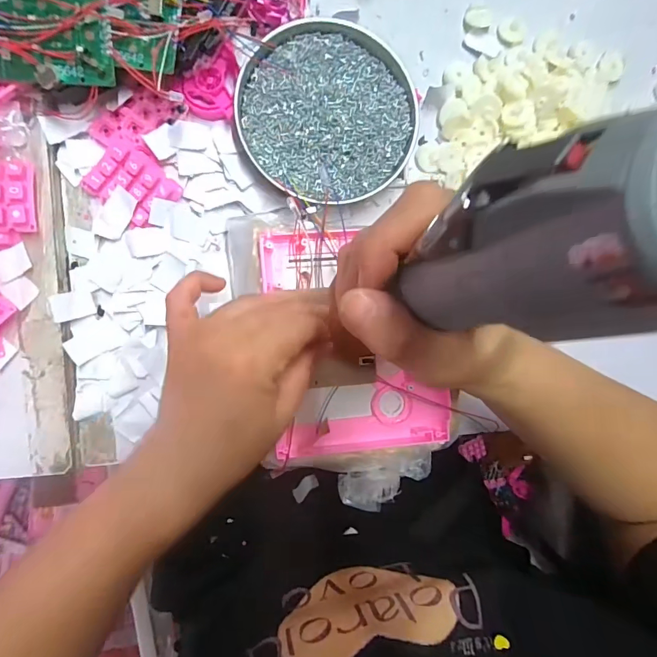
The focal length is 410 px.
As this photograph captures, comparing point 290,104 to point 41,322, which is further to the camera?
point 290,104

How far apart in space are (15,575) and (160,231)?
24.5 cm

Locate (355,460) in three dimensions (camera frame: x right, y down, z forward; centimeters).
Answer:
(2.0, 10.2, 31.8)

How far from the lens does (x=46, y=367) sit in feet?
0.959

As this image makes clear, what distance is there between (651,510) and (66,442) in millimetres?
400

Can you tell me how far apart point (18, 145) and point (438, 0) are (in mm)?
348

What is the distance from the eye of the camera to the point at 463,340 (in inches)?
6.55

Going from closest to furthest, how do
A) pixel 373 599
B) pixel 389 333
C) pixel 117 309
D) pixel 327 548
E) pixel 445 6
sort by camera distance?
pixel 389 333
pixel 373 599
pixel 117 309
pixel 445 6
pixel 327 548

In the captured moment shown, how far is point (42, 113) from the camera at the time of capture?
286mm

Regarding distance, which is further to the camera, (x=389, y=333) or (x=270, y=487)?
(x=270, y=487)

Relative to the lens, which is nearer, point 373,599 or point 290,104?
point 373,599

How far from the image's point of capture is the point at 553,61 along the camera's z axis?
359mm

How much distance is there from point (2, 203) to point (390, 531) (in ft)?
1.385

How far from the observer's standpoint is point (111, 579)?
222mm

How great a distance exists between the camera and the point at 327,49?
0.324 meters

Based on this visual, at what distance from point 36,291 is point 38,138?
110 mm

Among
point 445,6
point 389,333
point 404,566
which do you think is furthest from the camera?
point 445,6

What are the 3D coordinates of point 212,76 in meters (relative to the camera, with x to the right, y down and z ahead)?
(-0.087, -0.187, 0.305)

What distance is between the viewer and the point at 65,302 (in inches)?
11.72

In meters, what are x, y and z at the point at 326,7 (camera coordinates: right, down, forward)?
(-0.003, -0.257, 0.336)

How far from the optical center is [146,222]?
309mm

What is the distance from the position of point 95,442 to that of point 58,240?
0.518 ft

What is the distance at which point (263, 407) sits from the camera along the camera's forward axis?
0.212 metres
